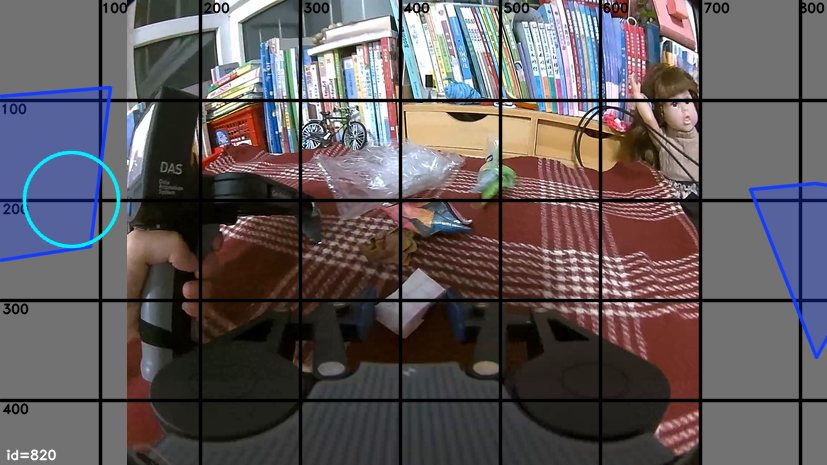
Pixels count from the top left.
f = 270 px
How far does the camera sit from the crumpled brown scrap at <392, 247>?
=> Approx. 21.8 cm
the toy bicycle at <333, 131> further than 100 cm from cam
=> No
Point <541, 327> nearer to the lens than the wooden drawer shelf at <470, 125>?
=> Yes
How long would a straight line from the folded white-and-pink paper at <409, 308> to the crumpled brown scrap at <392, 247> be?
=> Approx. 9.3 cm
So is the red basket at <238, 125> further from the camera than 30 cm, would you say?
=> Yes
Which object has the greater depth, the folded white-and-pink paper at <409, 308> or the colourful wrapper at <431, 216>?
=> The colourful wrapper
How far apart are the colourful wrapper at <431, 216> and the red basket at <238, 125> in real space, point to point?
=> Approx. 64.9 cm
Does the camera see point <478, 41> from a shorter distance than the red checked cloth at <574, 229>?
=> No
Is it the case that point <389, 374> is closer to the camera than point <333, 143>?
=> Yes
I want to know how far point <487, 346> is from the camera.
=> Approx. 6.6 cm
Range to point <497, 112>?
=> Approx. 42.1 cm
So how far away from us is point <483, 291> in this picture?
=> Approx. 18.3 cm
